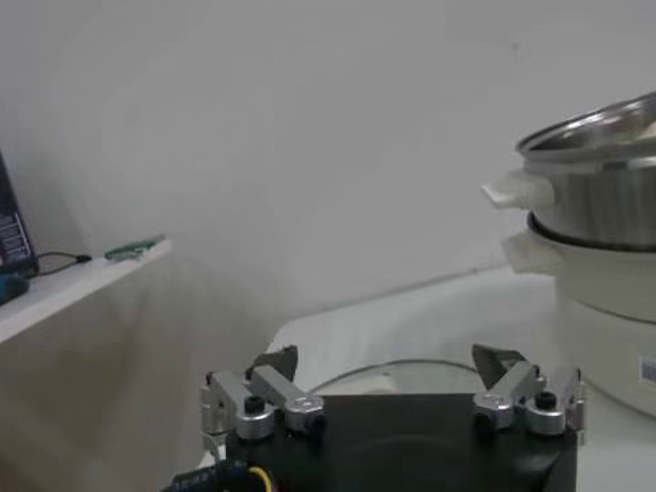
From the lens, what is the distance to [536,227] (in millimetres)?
373

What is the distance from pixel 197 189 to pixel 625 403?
671mm

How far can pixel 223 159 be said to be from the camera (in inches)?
29.18

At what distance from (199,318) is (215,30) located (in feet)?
1.621

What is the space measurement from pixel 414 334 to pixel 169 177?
1.604 ft

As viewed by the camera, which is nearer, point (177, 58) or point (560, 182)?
point (560, 182)

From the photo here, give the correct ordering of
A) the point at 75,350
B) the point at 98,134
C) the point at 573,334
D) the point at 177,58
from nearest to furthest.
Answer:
the point at 573,334 < the point at 177,58 < the point at 98,134 < the point at 75,350

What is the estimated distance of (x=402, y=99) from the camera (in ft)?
2.165

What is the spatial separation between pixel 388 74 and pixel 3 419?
107.2cm

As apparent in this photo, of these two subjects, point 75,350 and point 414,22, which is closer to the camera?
point 414,22

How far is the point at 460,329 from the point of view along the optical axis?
553mm

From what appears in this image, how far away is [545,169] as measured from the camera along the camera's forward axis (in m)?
0.322

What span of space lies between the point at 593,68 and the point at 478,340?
1.392 ft

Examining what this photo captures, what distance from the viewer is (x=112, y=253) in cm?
61.5

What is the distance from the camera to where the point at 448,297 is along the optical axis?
654mm

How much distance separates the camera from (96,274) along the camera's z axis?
556mm

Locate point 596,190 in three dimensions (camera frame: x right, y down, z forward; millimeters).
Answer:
(182, -38, 282)

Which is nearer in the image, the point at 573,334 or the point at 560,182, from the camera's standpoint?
the point at 560,182

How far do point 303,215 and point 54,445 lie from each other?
784mm

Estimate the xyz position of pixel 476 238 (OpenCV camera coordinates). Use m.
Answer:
(0.243, -0.012, 0.700)

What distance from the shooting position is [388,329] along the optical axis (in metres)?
0.619

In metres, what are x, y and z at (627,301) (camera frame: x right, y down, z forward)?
(0.214, 0.040, 0.295)

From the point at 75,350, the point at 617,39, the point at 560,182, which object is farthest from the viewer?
the point at 75,350
